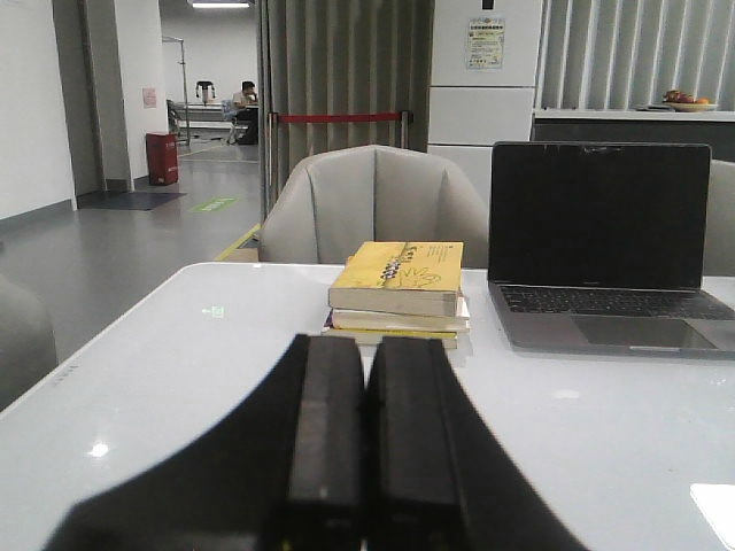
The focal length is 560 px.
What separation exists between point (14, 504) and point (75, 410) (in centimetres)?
12.1

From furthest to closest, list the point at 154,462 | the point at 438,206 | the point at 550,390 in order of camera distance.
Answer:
1. the point at 438,206
2. the point at 550,390
3. the point at 154,462

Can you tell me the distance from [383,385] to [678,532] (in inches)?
14.81

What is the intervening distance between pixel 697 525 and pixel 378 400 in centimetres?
39.1

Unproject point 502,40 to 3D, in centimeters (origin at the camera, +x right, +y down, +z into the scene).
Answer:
(75.9, -118.7, 321.2)

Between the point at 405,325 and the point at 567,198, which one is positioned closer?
the point at 405,325

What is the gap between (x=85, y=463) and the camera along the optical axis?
0.437 metres

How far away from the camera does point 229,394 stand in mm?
536

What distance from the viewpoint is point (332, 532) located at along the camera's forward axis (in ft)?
0.232

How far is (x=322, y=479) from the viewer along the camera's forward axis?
0.245 ft

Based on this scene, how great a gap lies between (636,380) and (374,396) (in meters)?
0.550

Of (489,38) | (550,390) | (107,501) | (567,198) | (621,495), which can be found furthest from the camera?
(489,38)

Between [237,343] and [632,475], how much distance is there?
16.35 inches

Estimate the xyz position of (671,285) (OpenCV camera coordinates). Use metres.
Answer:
(0.434, 0.050, 0.815)

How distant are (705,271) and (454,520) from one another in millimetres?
1201

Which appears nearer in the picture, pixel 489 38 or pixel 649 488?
pixel 649 488

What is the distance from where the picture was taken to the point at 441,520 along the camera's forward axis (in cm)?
7.1

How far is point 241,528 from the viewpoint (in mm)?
64

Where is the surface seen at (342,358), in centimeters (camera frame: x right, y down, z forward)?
(-0.5, 2.1, 10.8)

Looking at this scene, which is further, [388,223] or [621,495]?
[388,223]

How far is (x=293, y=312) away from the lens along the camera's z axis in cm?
73.3

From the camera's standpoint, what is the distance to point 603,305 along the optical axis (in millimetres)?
743

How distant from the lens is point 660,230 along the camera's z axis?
0.809 m
